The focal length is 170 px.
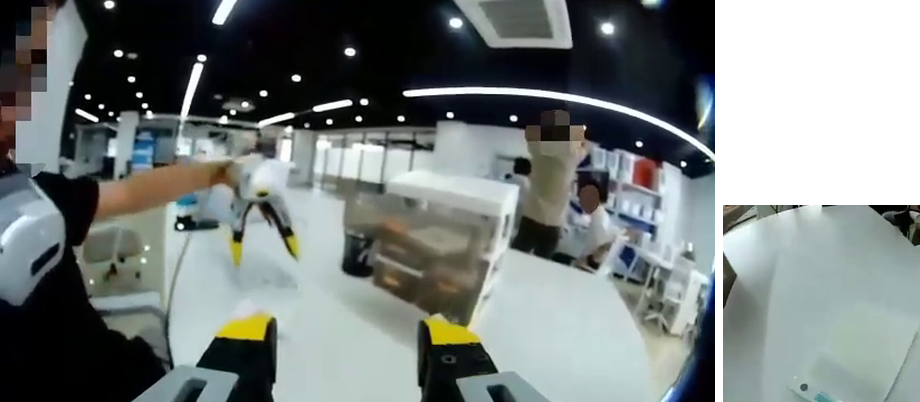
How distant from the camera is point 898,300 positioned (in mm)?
221

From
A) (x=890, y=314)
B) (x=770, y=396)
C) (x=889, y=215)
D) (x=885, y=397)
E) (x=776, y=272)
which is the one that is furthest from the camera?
(x=889, y=215)

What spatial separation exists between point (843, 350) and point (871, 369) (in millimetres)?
39

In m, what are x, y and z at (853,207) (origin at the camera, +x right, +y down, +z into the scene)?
(0.102, -0.362, 0.556)

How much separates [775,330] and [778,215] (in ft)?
2.087

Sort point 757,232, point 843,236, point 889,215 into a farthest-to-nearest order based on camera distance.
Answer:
1. point 889,215
2. point 757,232
3. point 843,236

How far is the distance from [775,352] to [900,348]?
0.497 feet

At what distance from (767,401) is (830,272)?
219 millimetres

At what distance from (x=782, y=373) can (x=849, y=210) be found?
22.05 inches

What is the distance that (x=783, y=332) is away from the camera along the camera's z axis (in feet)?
0.733

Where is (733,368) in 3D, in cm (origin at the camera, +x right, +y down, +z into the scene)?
(-12.4, 8.2, 20.1)

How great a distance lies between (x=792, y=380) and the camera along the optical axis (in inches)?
6.89

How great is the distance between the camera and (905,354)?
0.166 m

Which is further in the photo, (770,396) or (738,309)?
(738,309)

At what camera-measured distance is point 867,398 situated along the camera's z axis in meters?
0.145

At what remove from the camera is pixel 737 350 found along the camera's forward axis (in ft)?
0.720

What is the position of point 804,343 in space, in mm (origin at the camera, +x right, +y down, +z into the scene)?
(-22, 49, 205)

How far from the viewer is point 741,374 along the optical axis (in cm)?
19.3

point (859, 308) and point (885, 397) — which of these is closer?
point (885, 397)

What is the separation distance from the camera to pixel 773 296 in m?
0.278

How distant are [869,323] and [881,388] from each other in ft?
0.270

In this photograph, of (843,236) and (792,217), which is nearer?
(843,236)

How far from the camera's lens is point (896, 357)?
16.7 centimetres
